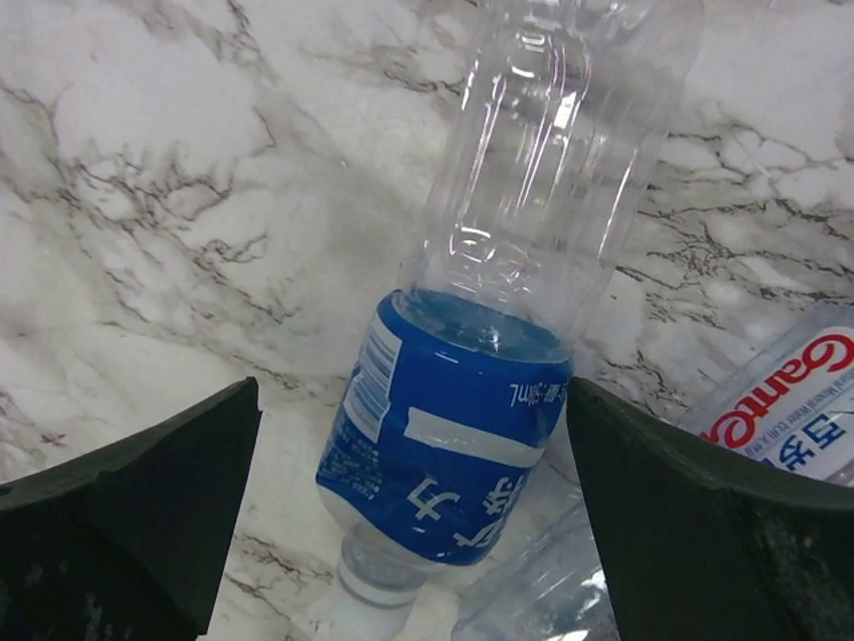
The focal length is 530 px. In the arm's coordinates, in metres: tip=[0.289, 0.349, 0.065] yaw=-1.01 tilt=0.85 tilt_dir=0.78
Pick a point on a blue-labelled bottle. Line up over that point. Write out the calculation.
Blue-labelled bottle: at (449, 410)
Where the gripper would land: (410, 392)
Error right in the image ≈ 0.013 m
Error up in the image ≈ -0.001 m
Image right, in the arm's axes = (cos(yaw), sin(yaw)) = (cos(-1.01), sin(-1.01)) = (0.532, -0.847)
Image up, in the arm's axes = (-sin(yaw), cos(yaw)) = (0.847, 0.532)
Move = error right × image right + error up × image up = 0.013 × (0.532, -0.847) + (-0.001) × (0.847, 0.532) = (0.006, -0.012) m
Target = tip + move = (0.289, 0.349) + (0.006, -0.012) = (0.295, 0.337) m
Length of the move = √(0.006² + (-0.012)²) = 0.013 m
Lined up before the move (within 0.02 m)? 0.013 < 0.02, so yes
